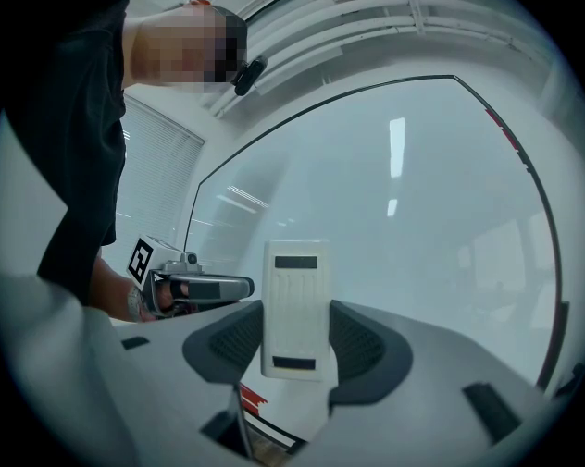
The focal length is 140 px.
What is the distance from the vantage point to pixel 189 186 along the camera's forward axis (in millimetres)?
968

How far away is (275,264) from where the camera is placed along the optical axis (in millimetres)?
101

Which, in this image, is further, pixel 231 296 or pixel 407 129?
pixel 407 129

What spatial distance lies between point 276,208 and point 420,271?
0.964 feet

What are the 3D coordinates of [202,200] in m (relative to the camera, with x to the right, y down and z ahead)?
(-0.462, -0.170, 0.634)

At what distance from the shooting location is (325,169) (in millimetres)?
268

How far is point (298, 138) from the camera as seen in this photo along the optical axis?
0.338 meters

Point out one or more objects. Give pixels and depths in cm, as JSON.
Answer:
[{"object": "whiteboard", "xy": [414, 211], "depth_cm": 16.5}, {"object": "eraser", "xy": [295, 311], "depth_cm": 9.1}]

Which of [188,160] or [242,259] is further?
[188,160]

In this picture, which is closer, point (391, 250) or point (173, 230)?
point (391, 250)

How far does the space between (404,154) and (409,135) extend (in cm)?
5.2

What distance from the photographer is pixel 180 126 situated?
33.44 inches

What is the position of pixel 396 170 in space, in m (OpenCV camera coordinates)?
(0.173, -0.105, 0.189)

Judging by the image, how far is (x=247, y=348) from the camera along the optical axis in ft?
0.234

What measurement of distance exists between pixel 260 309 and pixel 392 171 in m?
0.268

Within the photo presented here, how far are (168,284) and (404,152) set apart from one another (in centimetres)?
41.5

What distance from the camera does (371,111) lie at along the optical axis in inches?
9.13

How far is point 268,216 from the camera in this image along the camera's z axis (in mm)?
326
